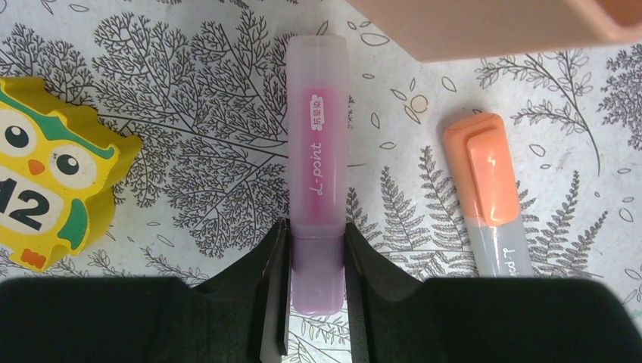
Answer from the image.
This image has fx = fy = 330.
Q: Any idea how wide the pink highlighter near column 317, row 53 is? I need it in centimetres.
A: 2.2 centimetres
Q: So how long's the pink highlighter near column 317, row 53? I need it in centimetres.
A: 11.3 centimetres
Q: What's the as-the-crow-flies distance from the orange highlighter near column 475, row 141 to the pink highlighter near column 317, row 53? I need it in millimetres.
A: 69 millimetres
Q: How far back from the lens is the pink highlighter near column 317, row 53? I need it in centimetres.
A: 11.5 centimetres
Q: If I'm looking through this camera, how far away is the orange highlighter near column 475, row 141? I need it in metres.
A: 0.125 metres
